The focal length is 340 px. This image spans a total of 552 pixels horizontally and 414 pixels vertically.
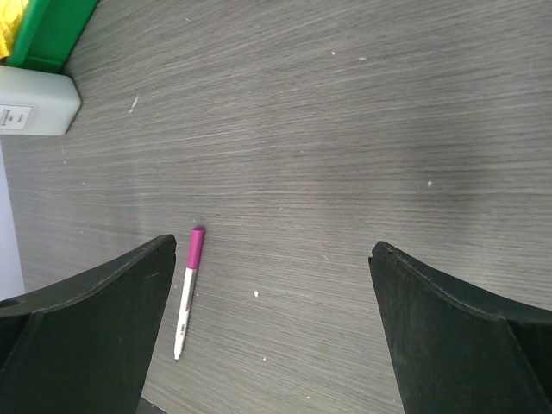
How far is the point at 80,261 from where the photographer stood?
0.490m

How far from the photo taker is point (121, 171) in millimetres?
394

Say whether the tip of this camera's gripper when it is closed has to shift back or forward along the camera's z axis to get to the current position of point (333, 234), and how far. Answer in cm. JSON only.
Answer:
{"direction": "forward", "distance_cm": 9.8}

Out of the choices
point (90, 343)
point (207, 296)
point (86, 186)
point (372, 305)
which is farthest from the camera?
point (86, 186)

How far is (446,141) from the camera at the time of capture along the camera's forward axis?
19.6 cm

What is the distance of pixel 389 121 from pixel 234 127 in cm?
13.1

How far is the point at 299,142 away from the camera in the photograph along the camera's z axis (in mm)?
252

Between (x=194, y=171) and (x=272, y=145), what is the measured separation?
0.095 m

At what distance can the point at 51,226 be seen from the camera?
532 millimetres

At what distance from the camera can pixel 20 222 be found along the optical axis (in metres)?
0.606

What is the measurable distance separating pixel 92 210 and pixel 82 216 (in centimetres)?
3.3

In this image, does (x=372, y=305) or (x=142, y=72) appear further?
(x=142, y=72)

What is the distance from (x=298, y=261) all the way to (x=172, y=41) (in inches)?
9.24

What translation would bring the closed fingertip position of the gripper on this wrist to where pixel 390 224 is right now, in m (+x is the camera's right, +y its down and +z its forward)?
(0.077, -0.006, 0.073)

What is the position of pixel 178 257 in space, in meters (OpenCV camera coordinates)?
(-0.103, 0.053, 0.355)

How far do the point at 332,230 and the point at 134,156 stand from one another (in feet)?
0.815

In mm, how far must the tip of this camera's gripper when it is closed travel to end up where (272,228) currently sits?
130

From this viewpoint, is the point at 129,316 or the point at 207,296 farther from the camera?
the point at 207,296

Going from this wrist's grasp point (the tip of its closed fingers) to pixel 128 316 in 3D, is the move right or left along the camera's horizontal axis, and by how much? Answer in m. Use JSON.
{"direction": "left", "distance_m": 0.043}

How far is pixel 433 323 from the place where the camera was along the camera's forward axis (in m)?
0.090

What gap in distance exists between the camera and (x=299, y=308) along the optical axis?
0.275m

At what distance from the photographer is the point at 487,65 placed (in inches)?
7.06

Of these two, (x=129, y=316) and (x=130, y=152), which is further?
(x=130, y=152)

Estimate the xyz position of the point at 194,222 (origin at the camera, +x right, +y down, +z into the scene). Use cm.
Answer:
(-8.1, 1.5, 33.3)

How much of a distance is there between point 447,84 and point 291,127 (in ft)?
0.354

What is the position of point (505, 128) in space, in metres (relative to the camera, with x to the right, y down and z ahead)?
(0.123, -0.042, 0.179)

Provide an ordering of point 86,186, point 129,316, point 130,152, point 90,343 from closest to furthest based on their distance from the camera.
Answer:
1. point 90,343
2. point 129,316
3. point 130,152
4. point 86,186
